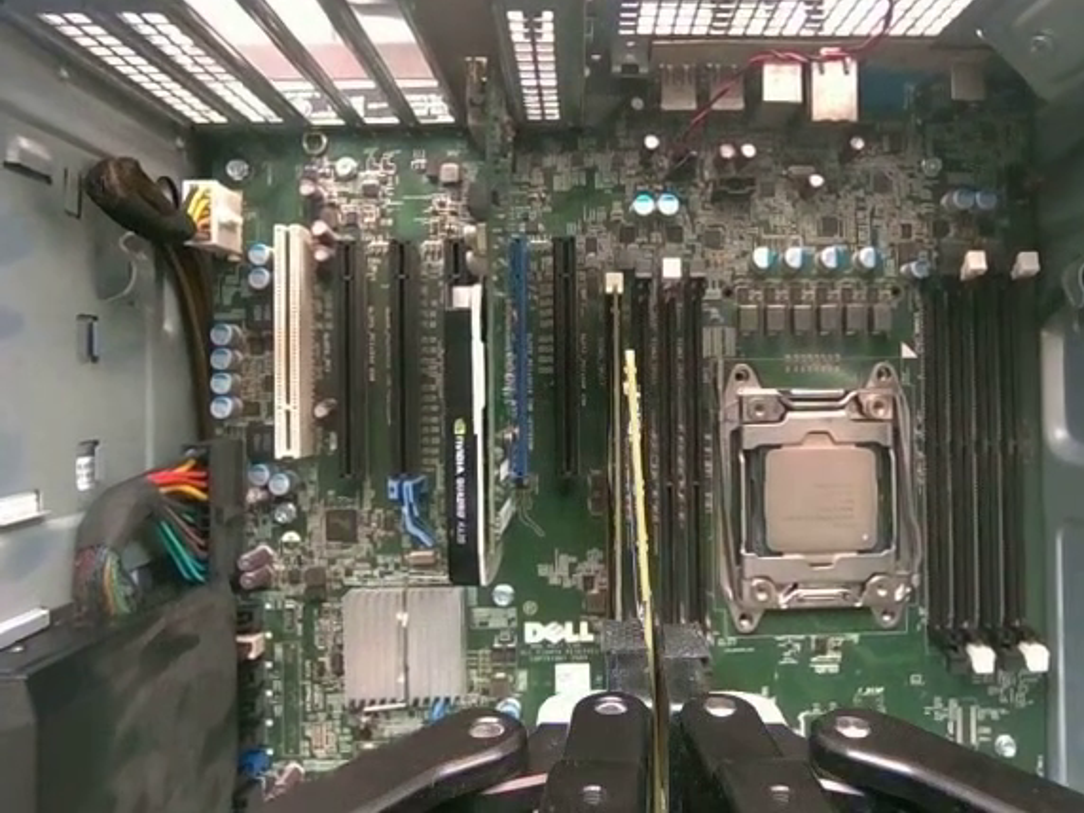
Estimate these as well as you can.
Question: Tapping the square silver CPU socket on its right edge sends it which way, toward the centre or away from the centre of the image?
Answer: Toward the centre.

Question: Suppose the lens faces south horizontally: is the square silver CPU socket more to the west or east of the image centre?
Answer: West.

